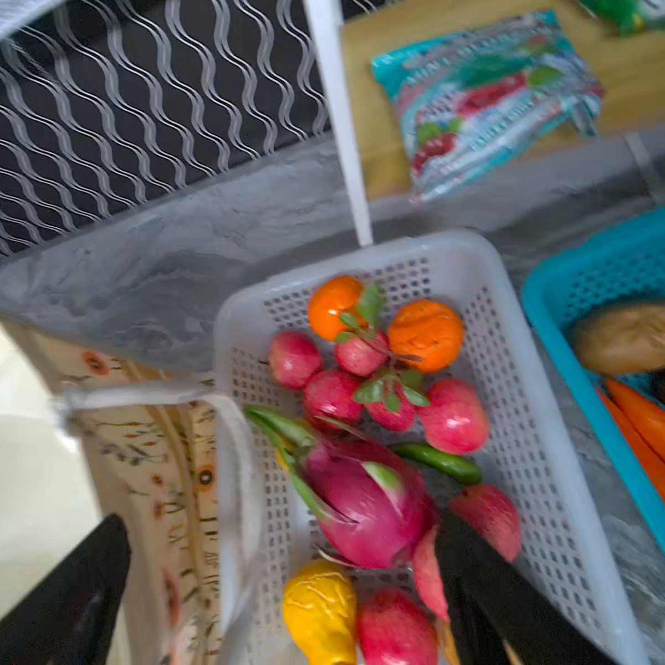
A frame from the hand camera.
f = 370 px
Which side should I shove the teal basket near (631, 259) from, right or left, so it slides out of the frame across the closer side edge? left
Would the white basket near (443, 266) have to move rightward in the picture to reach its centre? no
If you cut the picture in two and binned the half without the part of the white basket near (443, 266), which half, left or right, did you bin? left
